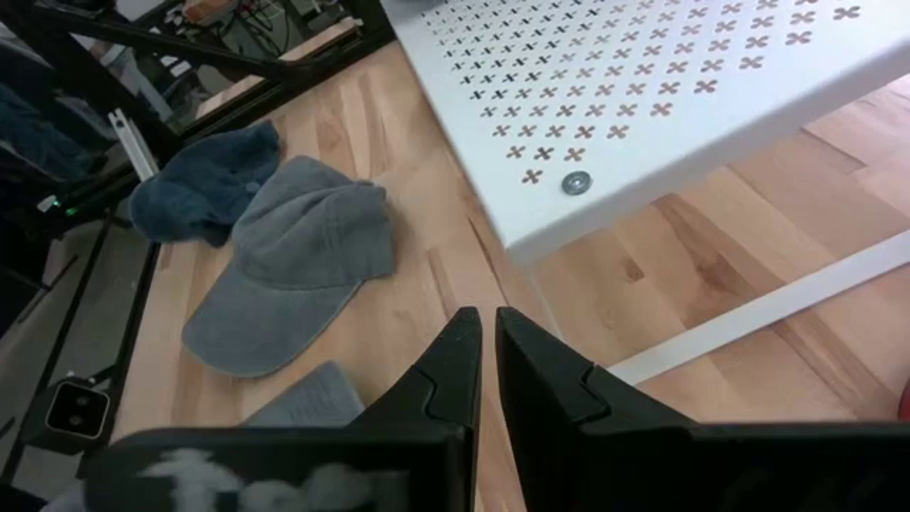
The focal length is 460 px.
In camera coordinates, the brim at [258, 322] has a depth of 0.371 m.
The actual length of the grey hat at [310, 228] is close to 0.197 m.
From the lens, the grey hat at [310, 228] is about 0.371 m away.
